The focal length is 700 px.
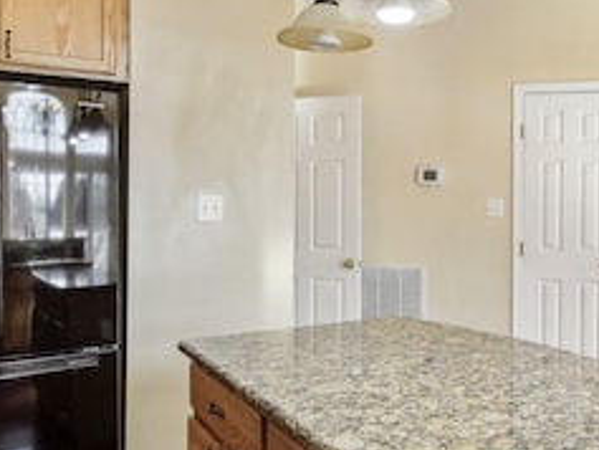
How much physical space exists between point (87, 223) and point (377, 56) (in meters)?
2.27

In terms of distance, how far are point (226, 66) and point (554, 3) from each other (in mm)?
2081

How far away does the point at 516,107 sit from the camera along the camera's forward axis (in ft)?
13.5

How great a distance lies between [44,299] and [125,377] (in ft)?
1.55

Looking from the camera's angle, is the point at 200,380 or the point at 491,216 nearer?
the point at 200,380

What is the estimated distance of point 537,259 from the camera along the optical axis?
13.4ft

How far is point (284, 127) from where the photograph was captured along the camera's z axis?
3499mm

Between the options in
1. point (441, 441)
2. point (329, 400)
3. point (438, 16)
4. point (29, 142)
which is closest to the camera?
point (441, 441)

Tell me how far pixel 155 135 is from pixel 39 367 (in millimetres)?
1029

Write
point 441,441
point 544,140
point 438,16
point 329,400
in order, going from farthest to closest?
point 544,140 → point 438,16 → point 329,400 → point 441,441

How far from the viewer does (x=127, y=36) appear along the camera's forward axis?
3.21 m

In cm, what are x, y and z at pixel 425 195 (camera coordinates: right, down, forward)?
(83, -19, 442)

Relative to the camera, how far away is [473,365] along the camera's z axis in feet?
5.22

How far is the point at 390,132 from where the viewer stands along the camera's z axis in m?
4.51

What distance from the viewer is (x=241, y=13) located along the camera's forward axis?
341 centimetres

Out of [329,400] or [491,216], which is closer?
[329,400]

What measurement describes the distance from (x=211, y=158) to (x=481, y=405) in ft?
7.53

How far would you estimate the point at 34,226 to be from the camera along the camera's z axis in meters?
2.96

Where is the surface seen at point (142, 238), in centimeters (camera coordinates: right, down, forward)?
(-61, 6, 324)

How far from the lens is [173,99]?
10.8 feet

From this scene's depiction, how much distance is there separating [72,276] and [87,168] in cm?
43

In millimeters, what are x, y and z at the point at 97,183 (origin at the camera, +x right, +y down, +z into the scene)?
(-742, -164, 3055)
